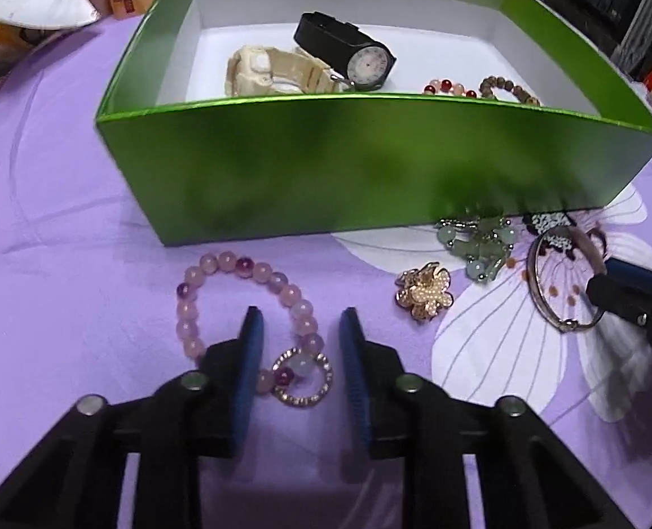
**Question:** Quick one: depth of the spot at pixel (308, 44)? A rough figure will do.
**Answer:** 0.18 meters

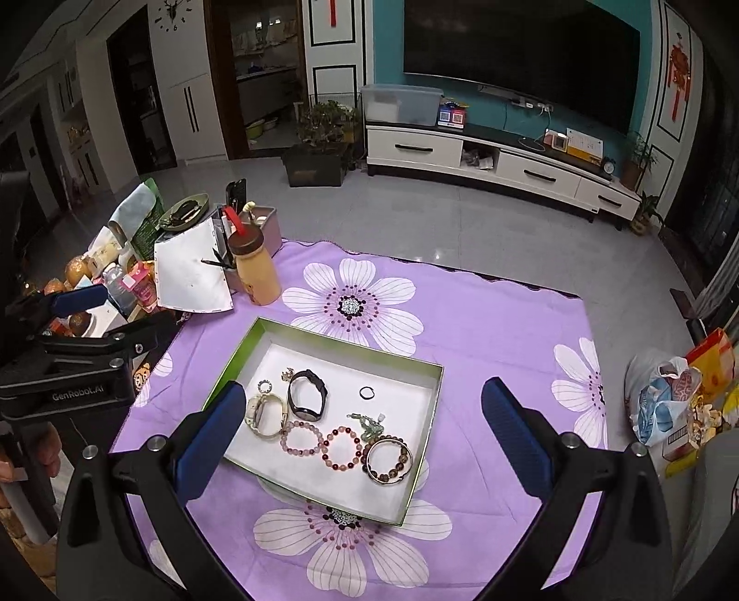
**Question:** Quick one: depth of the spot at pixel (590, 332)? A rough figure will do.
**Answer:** 0.44 meters

